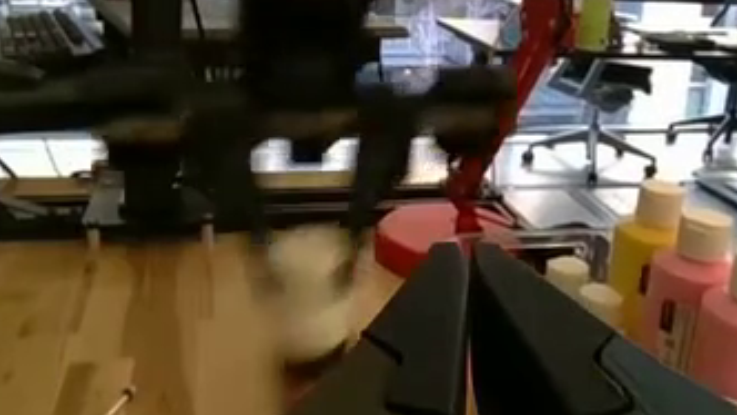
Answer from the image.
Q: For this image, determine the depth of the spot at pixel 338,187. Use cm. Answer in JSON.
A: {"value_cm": 84.5}
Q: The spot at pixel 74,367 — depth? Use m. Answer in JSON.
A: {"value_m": 0.529}
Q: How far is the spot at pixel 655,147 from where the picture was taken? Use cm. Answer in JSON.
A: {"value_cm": 373.1}
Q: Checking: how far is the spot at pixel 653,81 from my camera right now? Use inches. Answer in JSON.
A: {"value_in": 131.8}
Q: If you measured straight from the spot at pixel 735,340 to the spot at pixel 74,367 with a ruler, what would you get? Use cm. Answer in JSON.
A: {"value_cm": 42.9}
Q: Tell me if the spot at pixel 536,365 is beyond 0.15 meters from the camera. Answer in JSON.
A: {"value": false}
